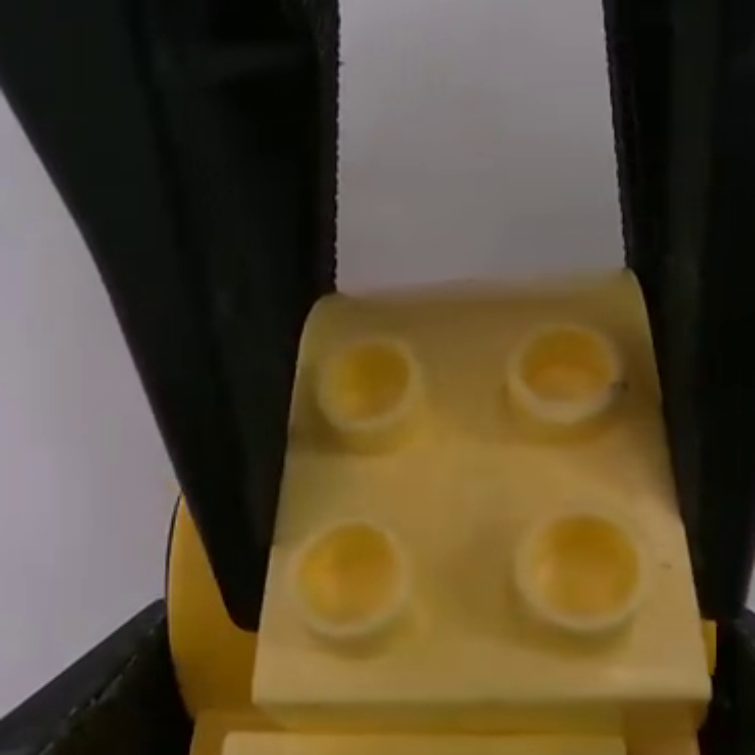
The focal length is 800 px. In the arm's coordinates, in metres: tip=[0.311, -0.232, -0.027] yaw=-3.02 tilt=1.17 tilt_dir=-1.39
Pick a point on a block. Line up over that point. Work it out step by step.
Block: pixel (480, 564)
Spot straight below the gripper: (435, 645)
Error right in the picture ~ 0.009 m
Error up in the picture ~ -0.009 m (measured parallel to the ground, though from here the point appears above the landing spot)
Picture right, in the arm's axes = (cos(yaw), sin(yaw)) = (cos(-3.02), sin(-3.02)) = (-0.993, -0.121)
Picture up, in the arm's axes = (-sin(yaw), cos(yaw)) = (0.121, -0.993)
Move = error right * picture right + error up * picture up = 0.009 * (-0.993, -0.121) + (-0.009) * (0.121, -0.993) = (-0.010, 0.008) m
New position = tip + move = (0.311, -0.232) + (-0.010, 0.008) = (0.301, -0.224) m
Distance to move = sqrt((-0.010)**2 + 0.008**2) = 0.013 m
Lined up before the move (within 0.02 m)? 0.013 < 0.02, so yes
